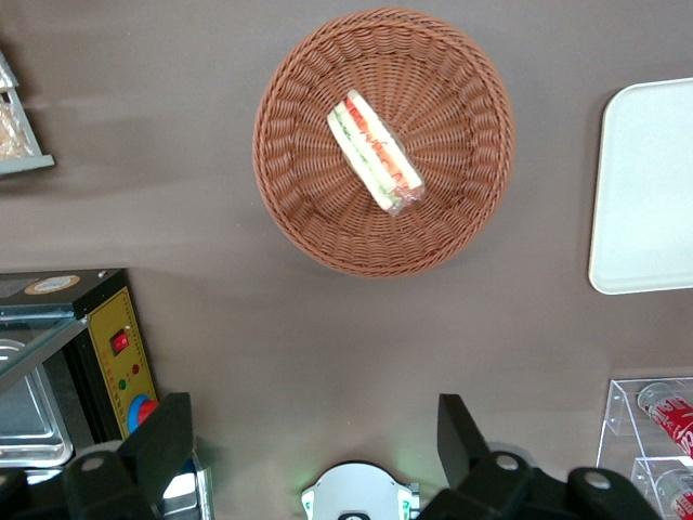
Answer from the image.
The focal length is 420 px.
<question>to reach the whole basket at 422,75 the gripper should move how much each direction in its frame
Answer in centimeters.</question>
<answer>9.8 centimetres right, 21.4 centimetres up and 35.4 centimetres forward to reach the whole basket at 422,75.</answer>
